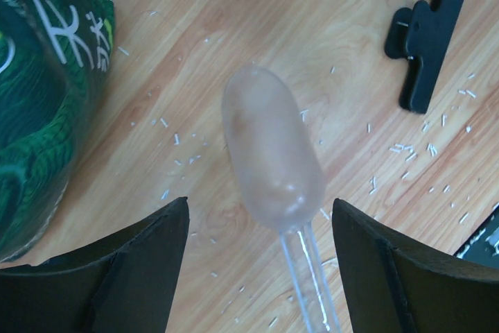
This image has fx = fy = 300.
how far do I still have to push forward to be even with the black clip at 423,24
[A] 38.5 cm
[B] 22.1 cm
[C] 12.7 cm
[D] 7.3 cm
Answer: C
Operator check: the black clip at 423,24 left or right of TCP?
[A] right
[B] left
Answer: A
